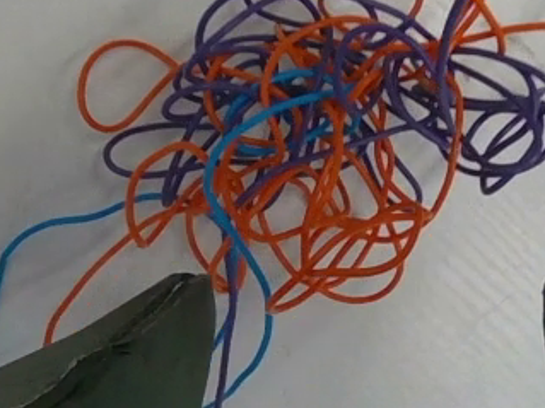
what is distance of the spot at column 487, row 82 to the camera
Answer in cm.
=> 21.5 centimetres.
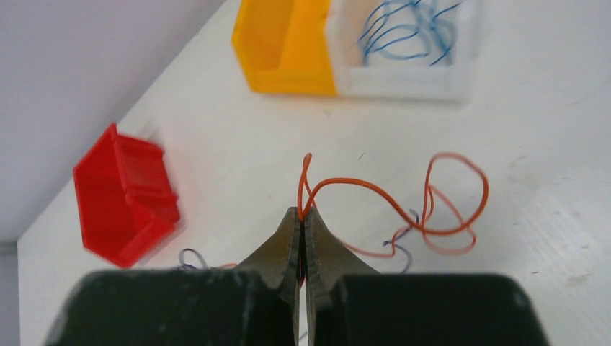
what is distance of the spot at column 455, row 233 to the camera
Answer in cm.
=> 26.8 centimetres.
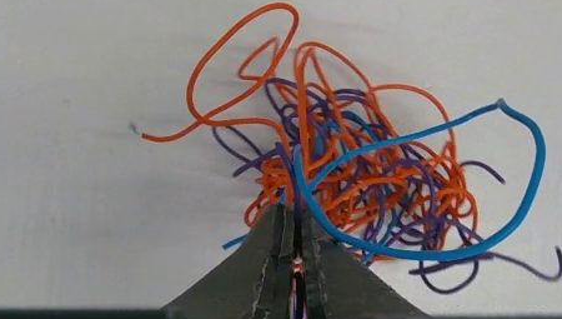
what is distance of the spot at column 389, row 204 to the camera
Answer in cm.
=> 21.5 centimetres.
